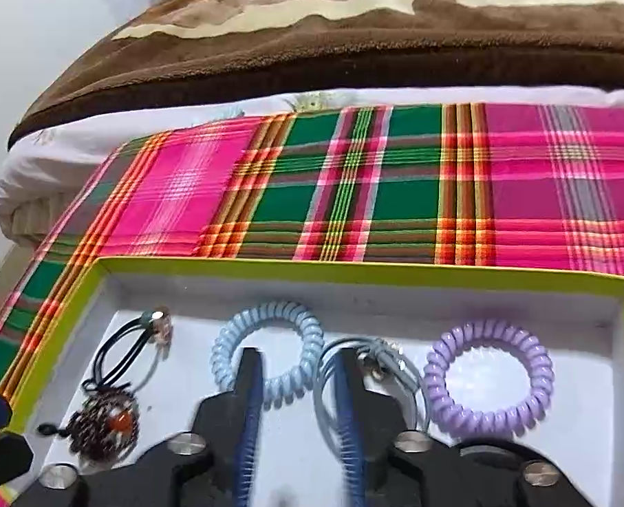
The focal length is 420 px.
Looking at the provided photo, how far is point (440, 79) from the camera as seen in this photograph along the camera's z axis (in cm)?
37.4

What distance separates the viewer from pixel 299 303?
0.200 metres

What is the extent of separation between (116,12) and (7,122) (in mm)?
787

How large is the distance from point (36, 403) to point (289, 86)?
1.280ft

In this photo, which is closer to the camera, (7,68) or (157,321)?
(157,321)

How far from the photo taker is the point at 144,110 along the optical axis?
52.8cm

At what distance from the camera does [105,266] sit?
0.236 m

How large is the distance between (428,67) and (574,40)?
0.156 meters

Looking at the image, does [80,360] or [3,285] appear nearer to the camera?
[80,360]

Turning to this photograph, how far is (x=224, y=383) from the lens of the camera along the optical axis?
0.186m

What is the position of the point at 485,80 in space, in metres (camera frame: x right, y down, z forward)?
(0.166, -0.164, 0.355)

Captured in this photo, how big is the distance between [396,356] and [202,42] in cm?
66.3

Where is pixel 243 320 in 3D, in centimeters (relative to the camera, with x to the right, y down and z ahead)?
(-3.3, 3.3, 20.4)

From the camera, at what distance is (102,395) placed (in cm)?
19.2

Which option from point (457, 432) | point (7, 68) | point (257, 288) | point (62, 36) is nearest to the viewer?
point (457, 432)

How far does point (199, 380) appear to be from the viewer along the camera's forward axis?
0.195 metres

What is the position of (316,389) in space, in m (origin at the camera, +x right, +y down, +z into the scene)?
(0.002, 0.058, 0.174)

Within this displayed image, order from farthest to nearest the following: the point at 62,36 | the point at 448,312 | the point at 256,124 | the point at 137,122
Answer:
the point at 62,36, the point at 137,122, the point at 256,124, the point at 448,312

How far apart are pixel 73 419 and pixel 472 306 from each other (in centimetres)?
19.6

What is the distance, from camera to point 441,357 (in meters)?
0.163

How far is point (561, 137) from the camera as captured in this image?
0.226 meters

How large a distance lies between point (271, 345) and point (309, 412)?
1.59 inches

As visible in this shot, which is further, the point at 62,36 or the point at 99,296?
the point at 62,36
